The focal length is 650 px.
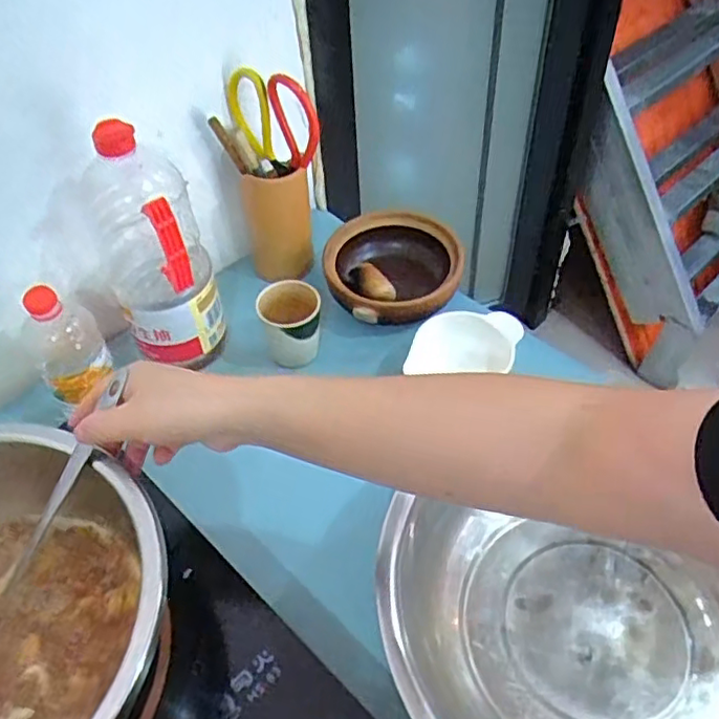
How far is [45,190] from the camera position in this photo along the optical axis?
2.122ft

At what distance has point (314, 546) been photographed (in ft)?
2.04

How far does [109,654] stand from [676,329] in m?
1.51

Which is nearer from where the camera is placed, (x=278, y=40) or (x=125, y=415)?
(x=125, y=415)

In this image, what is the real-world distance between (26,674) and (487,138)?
1.21 m

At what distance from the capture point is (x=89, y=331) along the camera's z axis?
2.118 feet

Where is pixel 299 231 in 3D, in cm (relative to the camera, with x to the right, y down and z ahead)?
(-7.4, -15.7, 79.6)

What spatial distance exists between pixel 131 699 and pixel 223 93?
1.939 feet

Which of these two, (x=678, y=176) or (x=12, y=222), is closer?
(x=12, y=222)

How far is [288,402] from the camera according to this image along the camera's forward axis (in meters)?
0.41

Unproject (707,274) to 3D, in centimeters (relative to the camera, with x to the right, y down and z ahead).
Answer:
(96.7, -23.7, 180.8)

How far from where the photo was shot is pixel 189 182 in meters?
0.77

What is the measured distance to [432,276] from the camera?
2.910ft

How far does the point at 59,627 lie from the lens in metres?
0.47

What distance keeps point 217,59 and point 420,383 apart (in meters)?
0.48

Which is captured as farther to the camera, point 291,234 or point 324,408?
point 291,234

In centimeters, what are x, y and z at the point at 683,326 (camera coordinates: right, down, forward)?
(78.3, -8.0, 157.2)

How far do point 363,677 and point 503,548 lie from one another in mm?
168

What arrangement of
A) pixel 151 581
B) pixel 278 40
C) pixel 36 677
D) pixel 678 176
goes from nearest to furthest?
pixel 151 581
pixel 36 677
pixel 278 40
pixel 678 176

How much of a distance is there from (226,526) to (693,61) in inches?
64.17

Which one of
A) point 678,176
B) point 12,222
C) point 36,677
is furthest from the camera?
point 678,176

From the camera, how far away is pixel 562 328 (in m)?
2.00

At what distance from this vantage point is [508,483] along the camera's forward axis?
0.36 m
